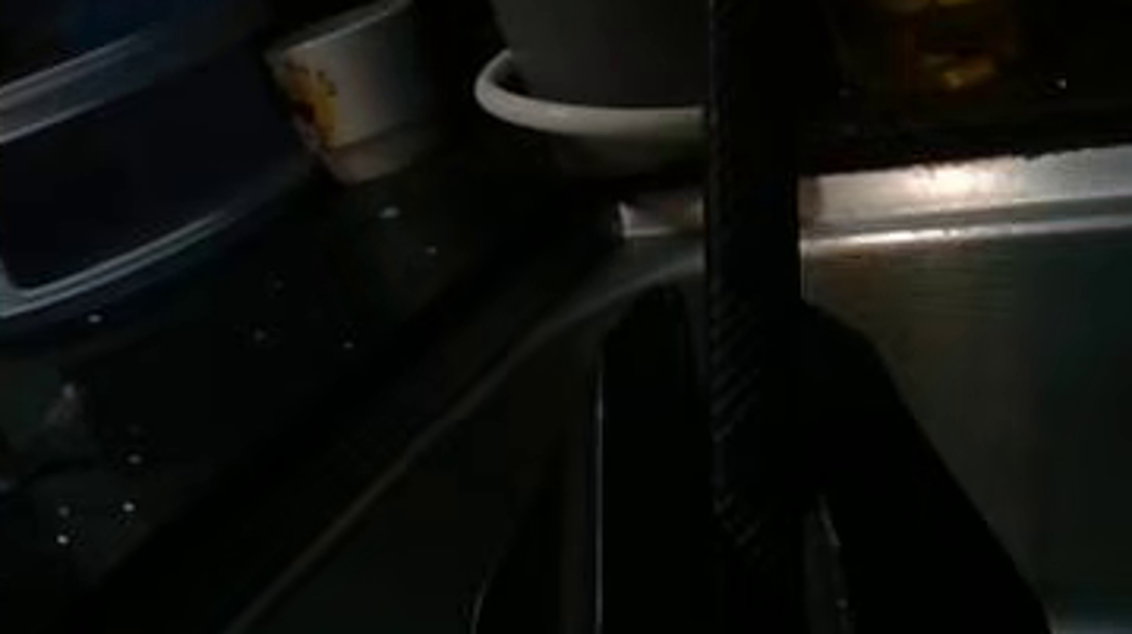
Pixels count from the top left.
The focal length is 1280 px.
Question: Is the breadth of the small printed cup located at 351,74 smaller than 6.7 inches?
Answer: Yep

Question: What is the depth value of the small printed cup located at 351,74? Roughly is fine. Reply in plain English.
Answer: The image puts the small printed cup located at 351,74 at a depth of 26 inches.

